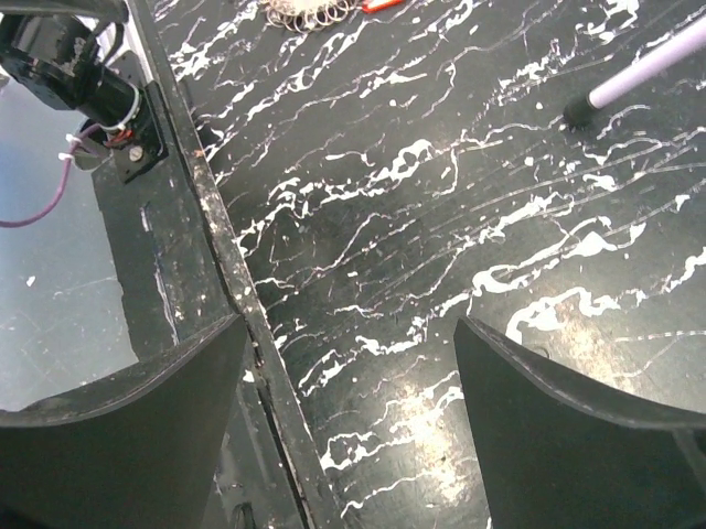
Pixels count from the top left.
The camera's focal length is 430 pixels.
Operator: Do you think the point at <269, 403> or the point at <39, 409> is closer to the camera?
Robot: The point at <39, 409>.
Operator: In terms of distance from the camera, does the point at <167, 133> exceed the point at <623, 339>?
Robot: Yes.
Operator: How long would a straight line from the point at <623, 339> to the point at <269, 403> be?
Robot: 27.3 cm.
